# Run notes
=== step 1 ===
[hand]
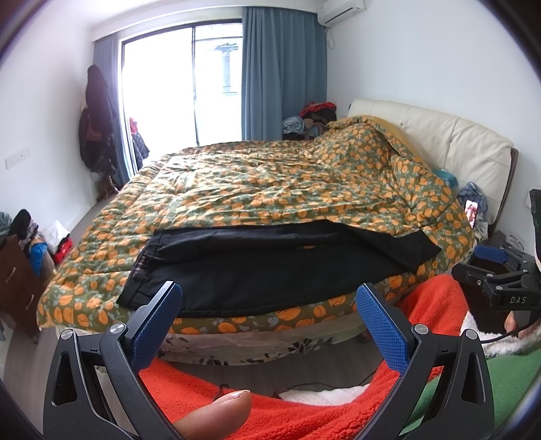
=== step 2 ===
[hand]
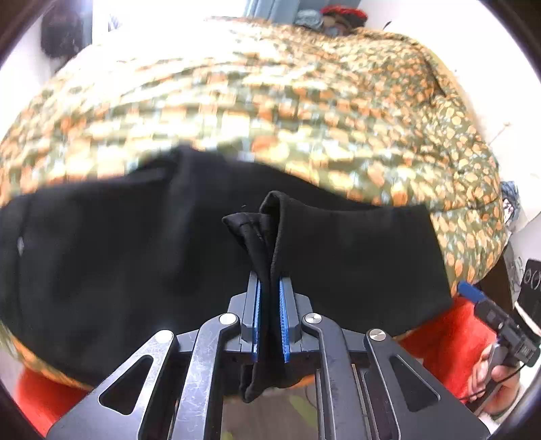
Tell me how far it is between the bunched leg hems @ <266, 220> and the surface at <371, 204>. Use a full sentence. The distance separating the bunched leg hems @ <266, 220> and the surface at <371, 204> is roughly 21.6 centimetres.
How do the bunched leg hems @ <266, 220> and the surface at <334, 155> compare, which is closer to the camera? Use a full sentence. Between the bunched leg hems @ <266, 220> and the surface at <334, 155>, the one that comes first in depth is the bunched leg hems @ <266, 220>.
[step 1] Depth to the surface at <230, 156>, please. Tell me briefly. The surface at <230, 156> is at a depth of 148.9 centimetres.
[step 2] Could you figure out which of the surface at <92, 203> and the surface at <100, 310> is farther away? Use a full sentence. In terms of distance to the camera, between the surface at <92, 203> and the surface at <100, 310> the larger belongs to the surface at <92, 203>.
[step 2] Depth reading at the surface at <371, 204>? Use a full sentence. Relative to the camera, the surface at <371, 204> sits at a depth of 28.3 centimetres.
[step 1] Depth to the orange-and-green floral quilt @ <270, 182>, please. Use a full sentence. The distance between the camera and the orange-and-green floral quilt @ <270, 182> comes out to 109.1 centimetres.
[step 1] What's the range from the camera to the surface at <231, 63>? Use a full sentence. The distance from the camera to the surface at <231, 63> is 237.1 centimetres.
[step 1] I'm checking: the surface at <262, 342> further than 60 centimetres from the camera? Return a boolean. False
